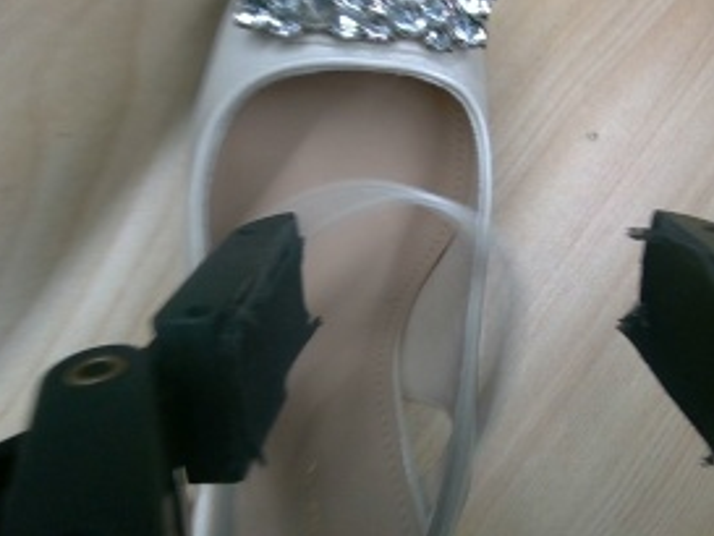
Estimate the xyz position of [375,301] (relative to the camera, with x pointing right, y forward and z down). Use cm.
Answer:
(0.6, 16.2, 1.0)

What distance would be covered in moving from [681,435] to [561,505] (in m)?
0.045

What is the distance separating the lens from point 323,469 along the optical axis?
6.31 inches

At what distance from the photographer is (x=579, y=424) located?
0.169 meters

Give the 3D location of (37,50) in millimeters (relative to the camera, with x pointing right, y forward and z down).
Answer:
(-85, 166, -59)

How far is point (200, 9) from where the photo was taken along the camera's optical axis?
6.56 inches

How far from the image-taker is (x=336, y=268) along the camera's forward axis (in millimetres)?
160

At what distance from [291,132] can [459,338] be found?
2.92 inches

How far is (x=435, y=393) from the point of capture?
0.530 feet

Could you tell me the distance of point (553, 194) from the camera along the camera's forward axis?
16.8 centimetres

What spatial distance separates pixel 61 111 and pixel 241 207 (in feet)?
0.183

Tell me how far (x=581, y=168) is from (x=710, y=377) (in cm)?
10.3

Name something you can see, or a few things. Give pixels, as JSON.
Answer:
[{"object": "rhinestone buckle", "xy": [372, 16]}]

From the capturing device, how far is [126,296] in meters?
0.167

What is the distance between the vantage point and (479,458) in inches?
6.62
